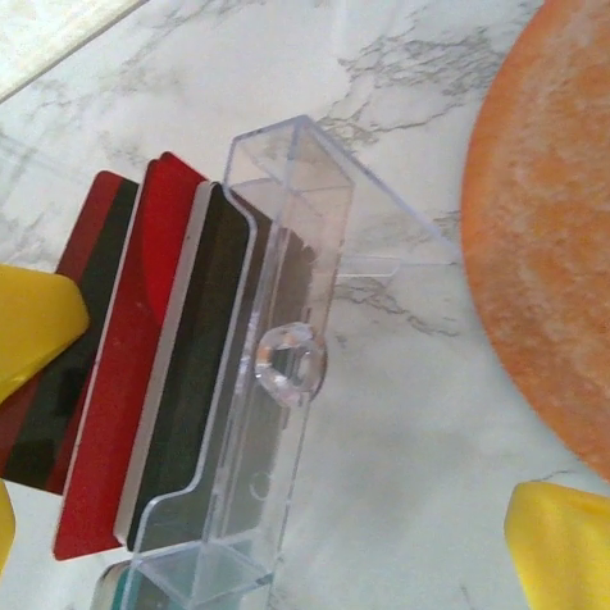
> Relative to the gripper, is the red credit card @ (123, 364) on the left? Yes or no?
Yes
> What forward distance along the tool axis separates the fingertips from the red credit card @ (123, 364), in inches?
1.1in
